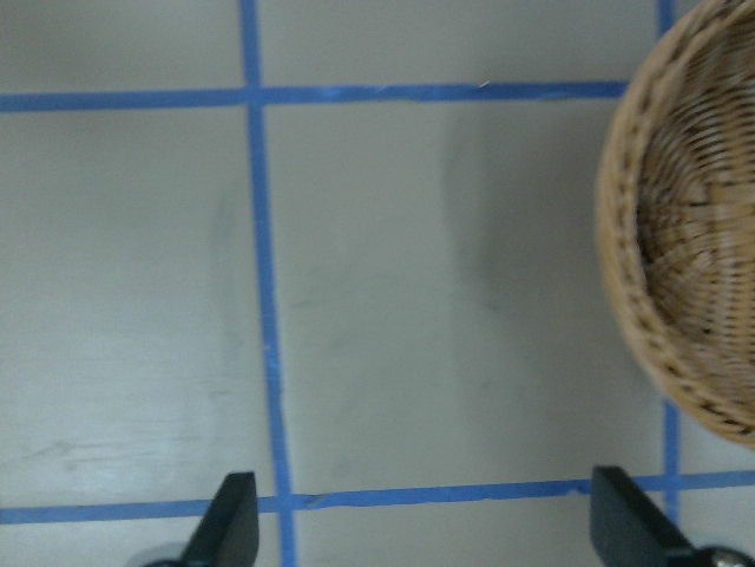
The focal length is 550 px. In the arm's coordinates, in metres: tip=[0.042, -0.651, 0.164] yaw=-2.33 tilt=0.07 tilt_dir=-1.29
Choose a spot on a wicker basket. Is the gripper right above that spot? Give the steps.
Wicker basket: pixel (677, 168)
Spot straight below the gripper: (391, 375)
Gap right in the picture ≈ 0.166 m
Gap up in the picture ≈ 0.118 m
Picture right, in the arm's axes = (cos(yaw), sin(yaw)) = (cos(-2.33), sin(-2.33)) = (-0.688, -0.725)
Picture up, in the arm's axes = (-sin(yaw), cos(yaw)) = (0.725, -0.688)
Move = gap right × picture right + gap up × picture up = 0.166 × (-0.688, -0.725) + 0.118 × (0.725, -0.688) = (-0.029, -0.202) m
Goal = tip + move = (0.042, -0.651) + (-0.029, -0.202) = (0.013, -0.853) m
Length of the move = √((-0.029)² + (-0.202)²) = 0.204 m
Lined up (within 0.02 m)? 0.204 ≥ 0.02, so no
